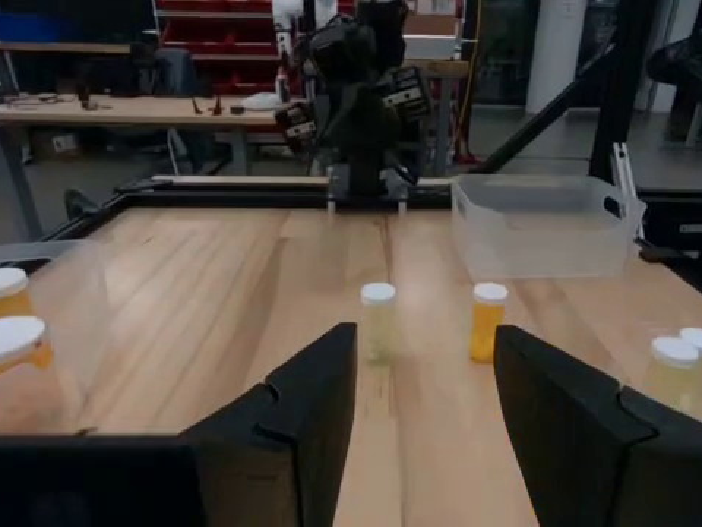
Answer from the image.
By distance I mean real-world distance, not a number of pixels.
The distance separating point (x=144, y=388) and point (x=521, y=366) is roughly 330mm.
As far as I can tell, point (x=626, y=319) is 436mm from the camera.
Weighing point (x=530, y=379) against point (x=378, y=395) for camera distance, the nearer is point (x=530, y=379).
Measured from the camera, point (x=144, y=388) is 353mm away.
The camera sees point (x=521, y=366) at a depth of 86mm.
The direct distance between point (x=312, y=299) and point (x=47, y=63) works out to 3462mm.
From point (x=530, y=379) to point (x=626, y=319) it is 426mm.
Of point (x=47, y=63) and point (x=312, y=299), the one in front from the camera's view is point (x=312, y=299).
